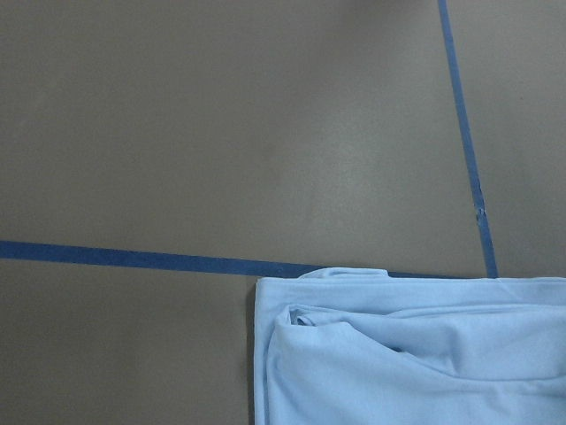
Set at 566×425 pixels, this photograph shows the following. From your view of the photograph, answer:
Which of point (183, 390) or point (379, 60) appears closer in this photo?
point (183, 390)

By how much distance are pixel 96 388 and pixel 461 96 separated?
364 mm

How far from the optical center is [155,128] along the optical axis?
0.922 ft

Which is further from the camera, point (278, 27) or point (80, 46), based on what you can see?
point (278, 27)

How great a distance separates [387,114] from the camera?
34.2 centimetres

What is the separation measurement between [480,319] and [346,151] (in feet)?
0.491

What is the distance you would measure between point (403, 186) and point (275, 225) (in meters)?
0.111

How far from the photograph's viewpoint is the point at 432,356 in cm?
26.0

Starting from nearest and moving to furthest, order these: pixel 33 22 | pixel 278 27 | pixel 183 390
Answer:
pixel 183 390 < pixel 33 22 < pixel 278 27

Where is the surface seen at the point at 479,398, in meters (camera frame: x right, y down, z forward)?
(0.125, 0.117, 0.262)

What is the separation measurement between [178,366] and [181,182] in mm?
114

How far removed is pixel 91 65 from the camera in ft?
0.934

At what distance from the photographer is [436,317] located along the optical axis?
26.6cm

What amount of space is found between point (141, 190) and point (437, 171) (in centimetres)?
22.8

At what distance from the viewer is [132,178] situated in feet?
0.867

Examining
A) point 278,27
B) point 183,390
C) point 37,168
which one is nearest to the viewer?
point 183,390

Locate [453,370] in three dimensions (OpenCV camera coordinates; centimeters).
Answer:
(10.7, 9.8, 26.0)

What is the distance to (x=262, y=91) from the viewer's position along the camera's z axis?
1.036 ft

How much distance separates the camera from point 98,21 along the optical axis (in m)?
0.298

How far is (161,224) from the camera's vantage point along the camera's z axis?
259 mm

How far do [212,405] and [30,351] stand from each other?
3.97 inches

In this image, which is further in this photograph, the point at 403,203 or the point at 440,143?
the point at 440,143

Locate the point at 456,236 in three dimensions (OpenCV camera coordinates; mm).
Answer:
(133, 17, 317)
